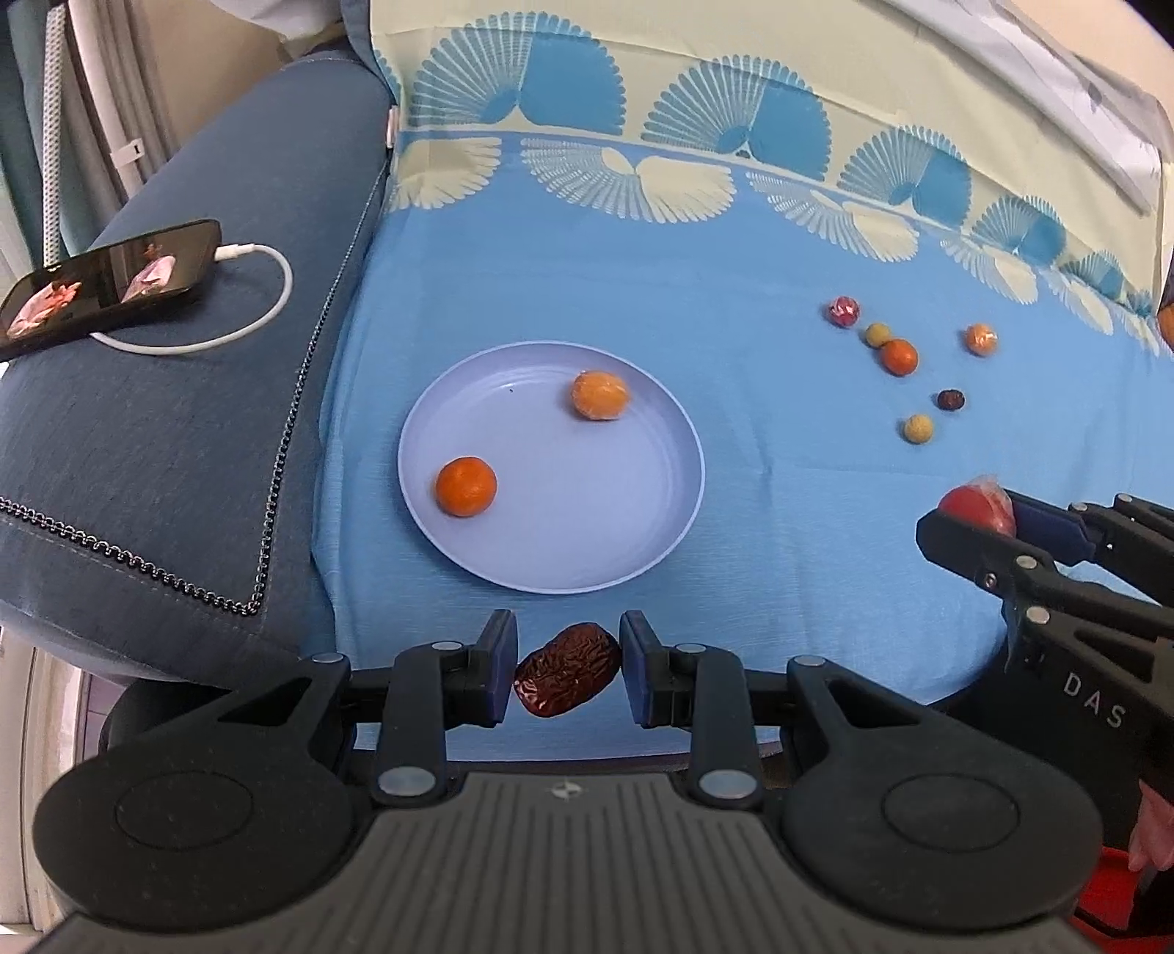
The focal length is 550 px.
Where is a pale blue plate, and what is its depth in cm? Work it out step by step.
Pixel: (645, 433)
Opposite edges: (397, 468), (704, 468)
Apparent size = 704 - 397 = 307 px
Real size ≈ 19.9 cm
Distance from the camera = focal length · real size / apparent size = 550 · 19.9 / 307 = 35.7 cm
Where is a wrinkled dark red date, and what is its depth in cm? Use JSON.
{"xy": [566, 666], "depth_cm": 13.6}
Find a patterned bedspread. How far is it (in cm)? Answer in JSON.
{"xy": [697, 147], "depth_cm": 60.1}
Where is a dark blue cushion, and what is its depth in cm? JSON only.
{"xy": [147, 409], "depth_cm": 20.0}
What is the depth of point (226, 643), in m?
0.214
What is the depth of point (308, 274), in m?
0.344
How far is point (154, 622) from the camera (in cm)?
17.8
